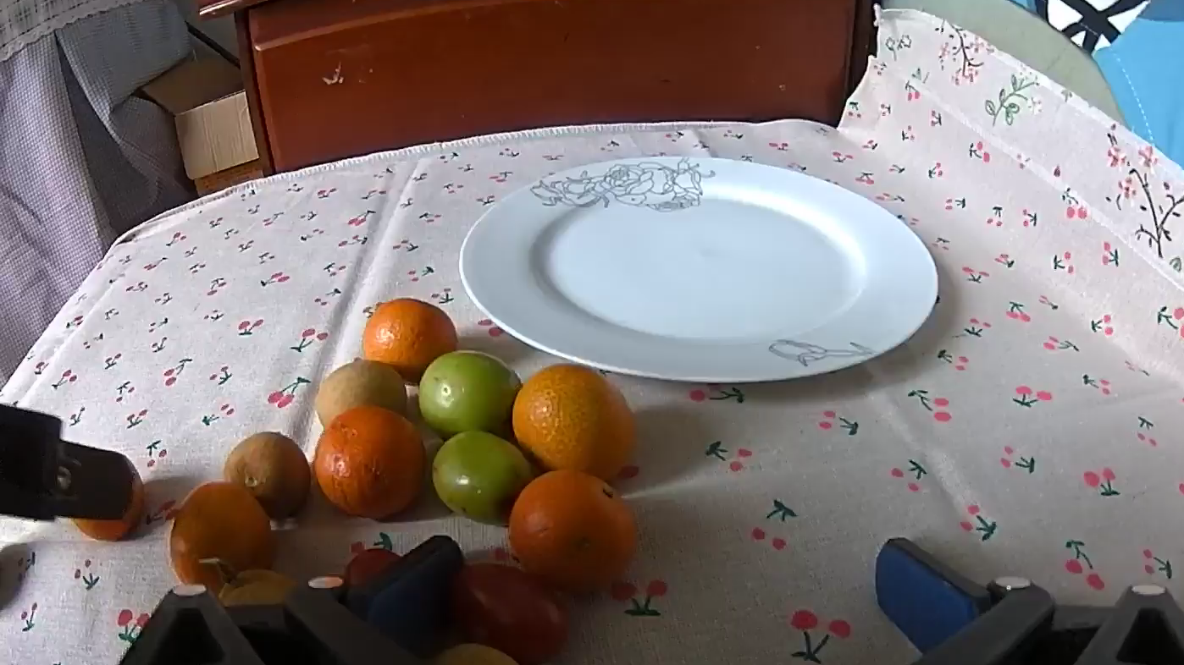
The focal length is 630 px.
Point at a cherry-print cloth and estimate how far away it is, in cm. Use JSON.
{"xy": [1122, 395], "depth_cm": 20.3}
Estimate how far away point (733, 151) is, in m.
0.39
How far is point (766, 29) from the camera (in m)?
0.38
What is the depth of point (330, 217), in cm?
32.2
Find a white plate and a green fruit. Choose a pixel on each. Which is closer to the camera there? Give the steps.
White plate: pixel (688, 269), depth ≈ 26.3 cm
Green fruit: pixel (482, 471), depth ≈ 15.5 cm
Comparison: 15.5 < 26.3
Closer: green fruit
